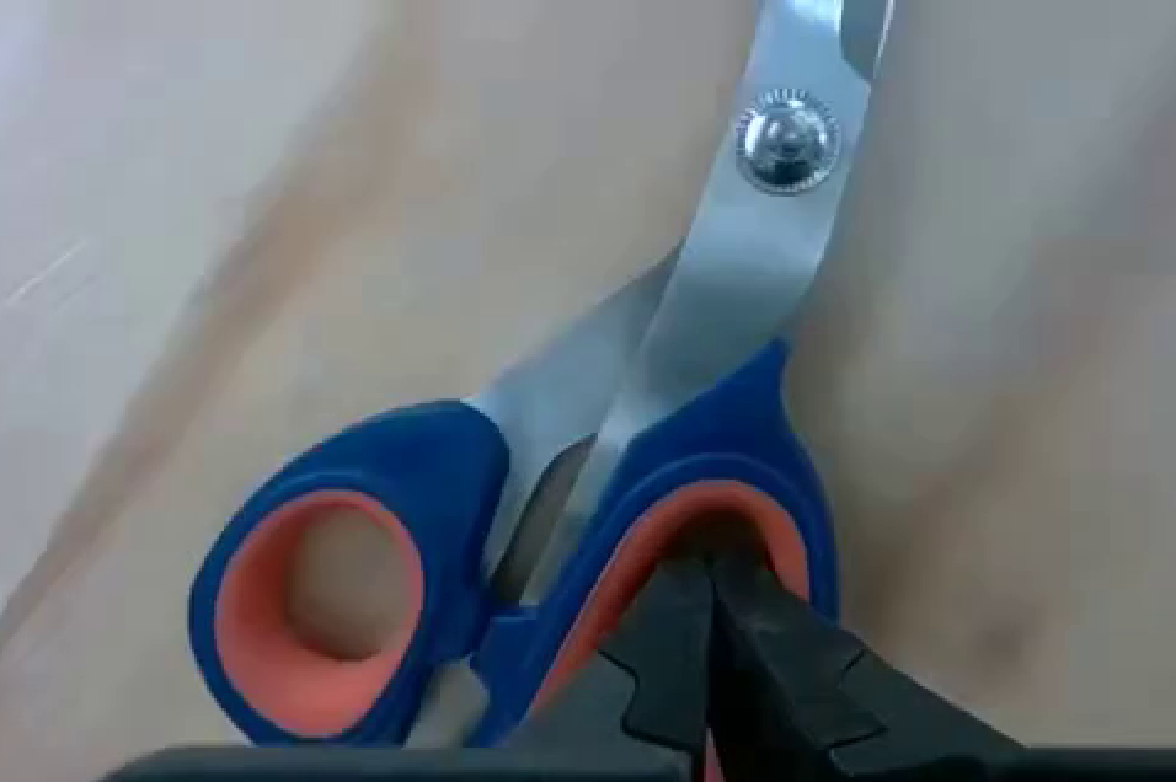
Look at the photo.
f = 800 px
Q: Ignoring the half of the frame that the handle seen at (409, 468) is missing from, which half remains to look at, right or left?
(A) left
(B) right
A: A
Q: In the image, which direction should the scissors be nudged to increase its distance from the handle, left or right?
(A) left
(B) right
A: B
